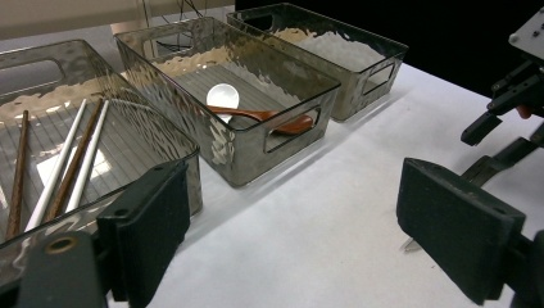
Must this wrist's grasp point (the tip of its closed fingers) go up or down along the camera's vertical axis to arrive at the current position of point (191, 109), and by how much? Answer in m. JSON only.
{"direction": "up", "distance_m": 0.052}

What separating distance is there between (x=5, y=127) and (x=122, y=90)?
0.148 m

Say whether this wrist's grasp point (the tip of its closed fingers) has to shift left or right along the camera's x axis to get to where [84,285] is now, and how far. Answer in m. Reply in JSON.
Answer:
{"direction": "left", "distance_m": 0.043}

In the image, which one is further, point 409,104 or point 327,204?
point 409,104

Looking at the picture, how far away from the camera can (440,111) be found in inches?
17.35

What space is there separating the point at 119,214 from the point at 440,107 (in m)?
0.502

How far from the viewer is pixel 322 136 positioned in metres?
0.363

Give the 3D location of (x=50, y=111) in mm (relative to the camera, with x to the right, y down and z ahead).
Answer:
(-278, -54, 346)

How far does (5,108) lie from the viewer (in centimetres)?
32.7

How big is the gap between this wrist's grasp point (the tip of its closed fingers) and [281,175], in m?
0.194

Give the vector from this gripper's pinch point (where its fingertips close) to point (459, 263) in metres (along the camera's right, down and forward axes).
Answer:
(0.039, 0.021, -0.042)

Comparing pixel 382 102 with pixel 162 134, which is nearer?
pixel 162 134

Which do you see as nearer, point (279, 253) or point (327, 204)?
point (279, 253)

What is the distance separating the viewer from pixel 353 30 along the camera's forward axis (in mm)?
471

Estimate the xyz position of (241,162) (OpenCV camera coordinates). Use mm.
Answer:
(-28, 8, 262)

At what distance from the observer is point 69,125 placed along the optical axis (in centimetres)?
33.2

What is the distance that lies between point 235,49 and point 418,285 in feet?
1.264

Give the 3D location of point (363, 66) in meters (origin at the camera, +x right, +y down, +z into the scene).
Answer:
(0.160, -0.153, 0.483)

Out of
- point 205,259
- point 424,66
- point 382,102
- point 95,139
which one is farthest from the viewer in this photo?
point 424,66

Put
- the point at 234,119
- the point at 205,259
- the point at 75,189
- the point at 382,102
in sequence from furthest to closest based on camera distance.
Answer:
the point at 382,102
the point at 234,119
the point at 75,189
the point at 205,259

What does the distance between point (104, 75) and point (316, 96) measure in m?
0.256

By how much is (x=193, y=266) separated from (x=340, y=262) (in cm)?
12.4

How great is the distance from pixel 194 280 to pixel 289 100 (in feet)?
0.853

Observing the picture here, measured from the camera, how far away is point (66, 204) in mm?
247

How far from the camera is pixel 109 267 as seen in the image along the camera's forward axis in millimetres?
65

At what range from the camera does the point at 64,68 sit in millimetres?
341

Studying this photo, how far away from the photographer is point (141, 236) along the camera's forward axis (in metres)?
0.067
